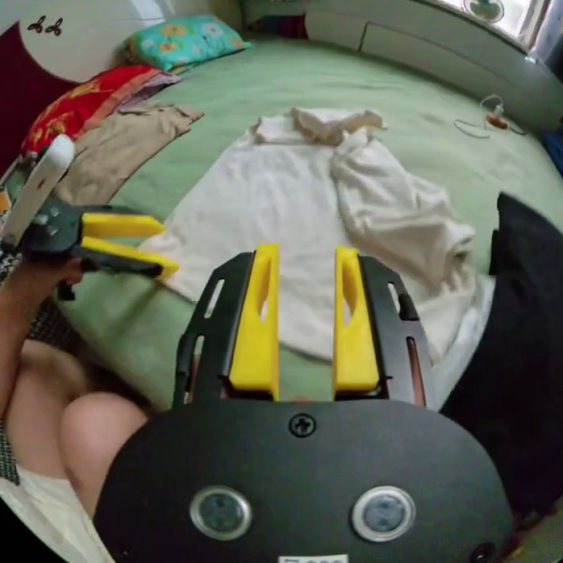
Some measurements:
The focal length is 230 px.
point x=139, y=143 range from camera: 39cm
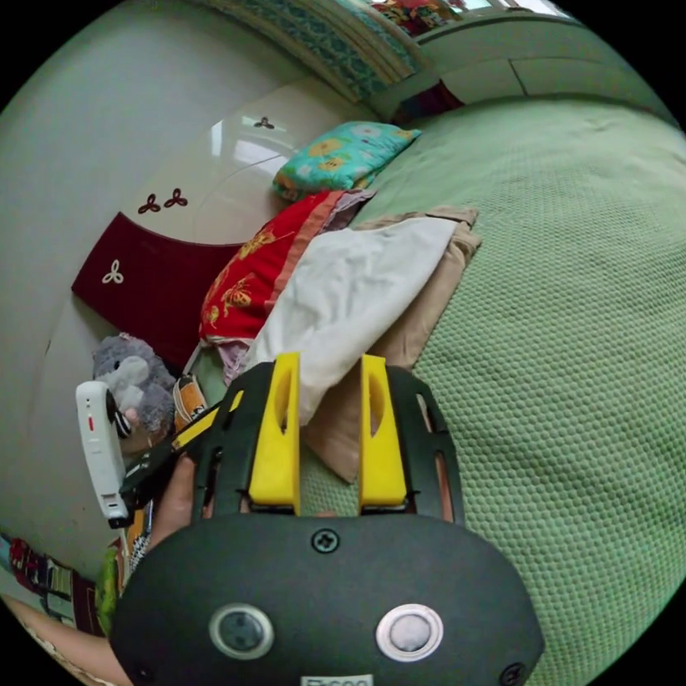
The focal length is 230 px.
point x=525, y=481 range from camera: 12cm
